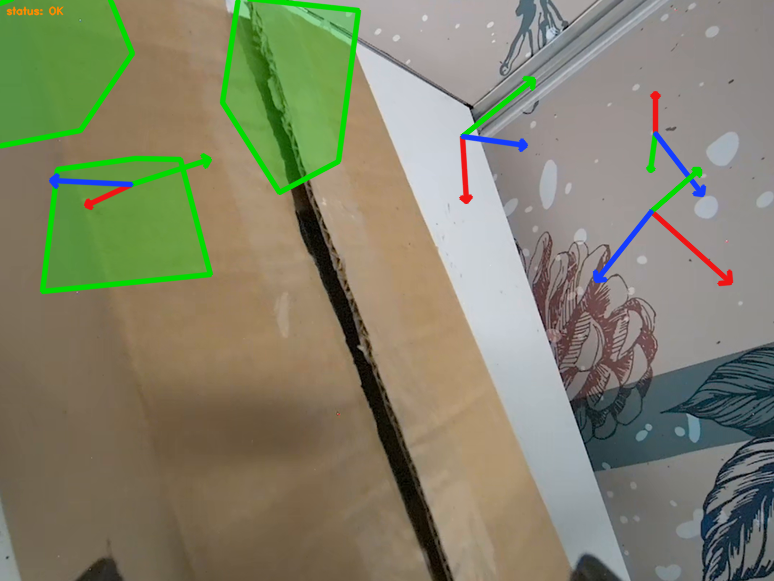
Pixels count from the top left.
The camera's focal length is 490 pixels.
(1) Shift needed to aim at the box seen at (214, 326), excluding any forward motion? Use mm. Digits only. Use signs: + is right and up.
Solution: (-30, 29)
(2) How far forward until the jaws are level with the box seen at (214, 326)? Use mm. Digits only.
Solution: 43
